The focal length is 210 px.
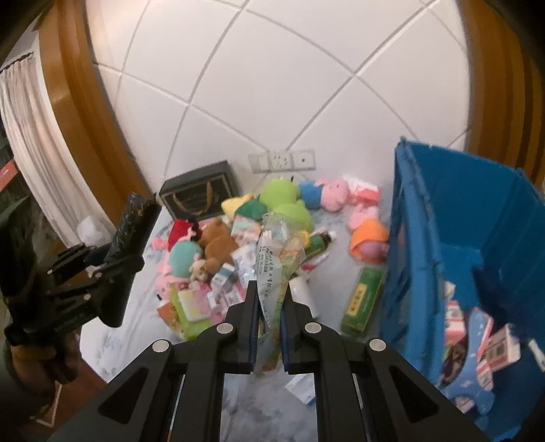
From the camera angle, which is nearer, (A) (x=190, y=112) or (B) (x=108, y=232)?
(A) (x=190, y=112)

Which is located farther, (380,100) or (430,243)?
(380,100)

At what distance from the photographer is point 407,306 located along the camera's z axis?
0.174 meters

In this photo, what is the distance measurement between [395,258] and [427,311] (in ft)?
0.587

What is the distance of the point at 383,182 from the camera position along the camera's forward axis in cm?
71.9

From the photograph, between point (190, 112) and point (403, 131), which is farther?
point (190, 112)

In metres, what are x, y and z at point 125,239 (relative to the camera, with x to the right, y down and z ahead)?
(-0.136, 0.007, 0.166)

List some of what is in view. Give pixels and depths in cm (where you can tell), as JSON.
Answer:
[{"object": "blue crate", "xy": [405, 238]}, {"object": "dark gift box", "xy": [199, 194], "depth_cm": 75.0}, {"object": "green box", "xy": [363, 299], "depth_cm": 40.9}, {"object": "white marbled table", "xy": [113, 349], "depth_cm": 46.2}]

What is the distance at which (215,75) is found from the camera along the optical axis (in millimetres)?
575

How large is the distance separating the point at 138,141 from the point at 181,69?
457 millimetres

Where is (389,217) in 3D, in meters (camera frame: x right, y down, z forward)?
(0.408, -0.050, 0.626)

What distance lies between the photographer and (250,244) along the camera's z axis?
0.535 meters

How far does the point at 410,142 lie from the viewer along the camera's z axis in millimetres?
384

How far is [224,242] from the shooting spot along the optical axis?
1.842 ft

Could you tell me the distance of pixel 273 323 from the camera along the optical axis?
0.091 m

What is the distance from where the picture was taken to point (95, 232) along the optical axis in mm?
1240

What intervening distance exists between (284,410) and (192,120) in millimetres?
970

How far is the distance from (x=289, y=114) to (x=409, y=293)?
0.662 meters
